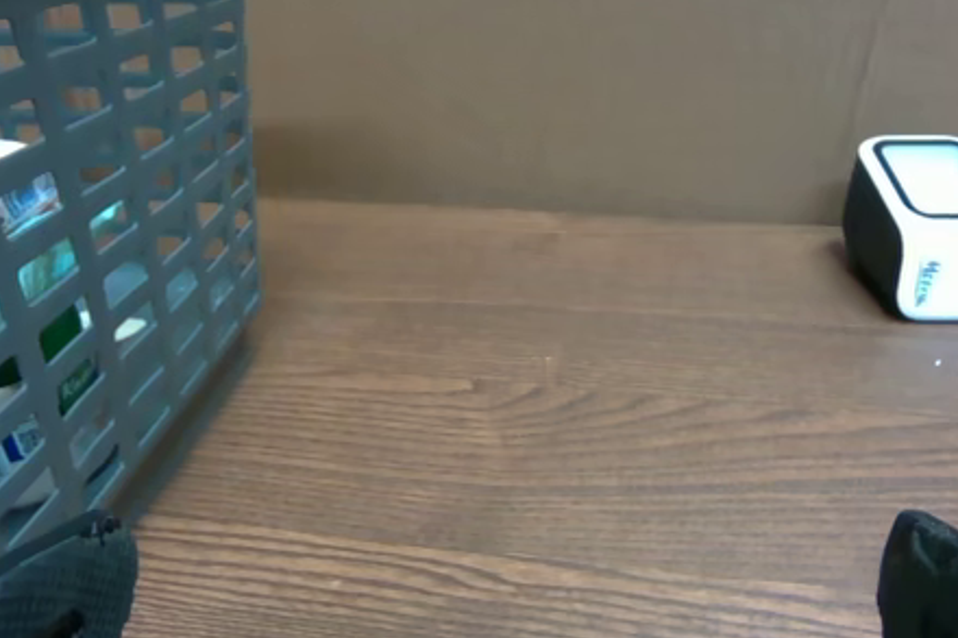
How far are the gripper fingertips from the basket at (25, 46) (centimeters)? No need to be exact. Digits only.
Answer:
21
